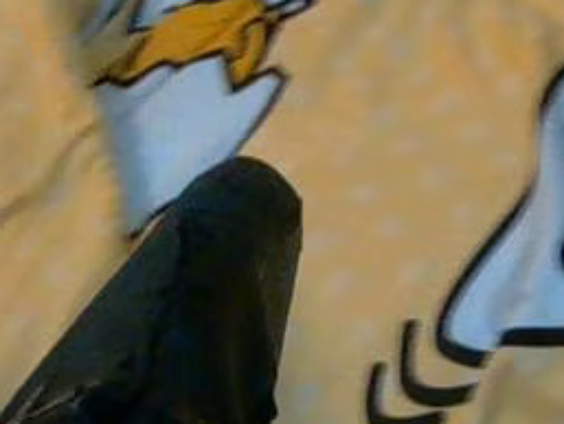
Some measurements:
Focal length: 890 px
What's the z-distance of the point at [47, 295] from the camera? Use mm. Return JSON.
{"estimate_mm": 383}
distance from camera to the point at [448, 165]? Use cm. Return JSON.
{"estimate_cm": 34.4}
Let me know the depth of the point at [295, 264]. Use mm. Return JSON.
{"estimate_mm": 109}
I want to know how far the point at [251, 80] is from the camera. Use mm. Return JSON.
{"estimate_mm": 449}
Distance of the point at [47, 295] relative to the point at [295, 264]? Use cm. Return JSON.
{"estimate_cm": 29.0}
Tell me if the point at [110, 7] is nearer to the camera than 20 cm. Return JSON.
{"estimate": false}
